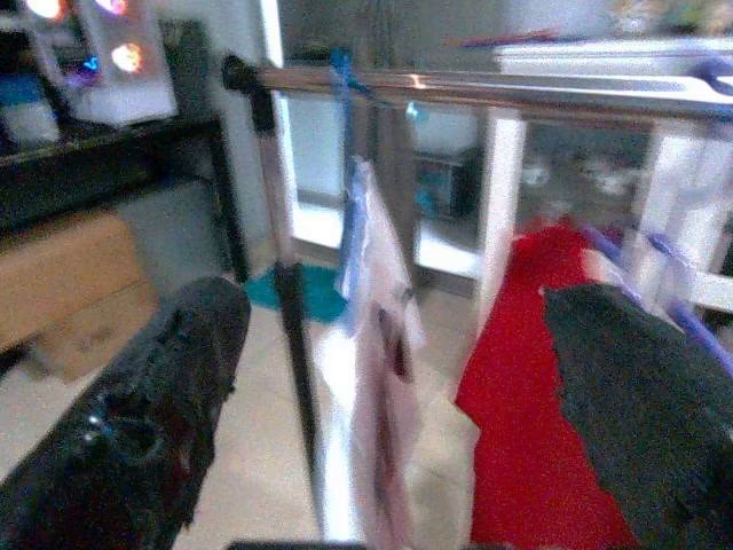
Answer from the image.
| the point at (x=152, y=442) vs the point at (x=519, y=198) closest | The point at (x=152, y=442) |
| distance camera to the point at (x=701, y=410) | 6 cm |
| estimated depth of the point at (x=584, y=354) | 9 cm |
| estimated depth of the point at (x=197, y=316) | 8 cm |
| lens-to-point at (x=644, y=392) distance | 7 cm |
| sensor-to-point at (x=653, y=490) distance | 7 cm |
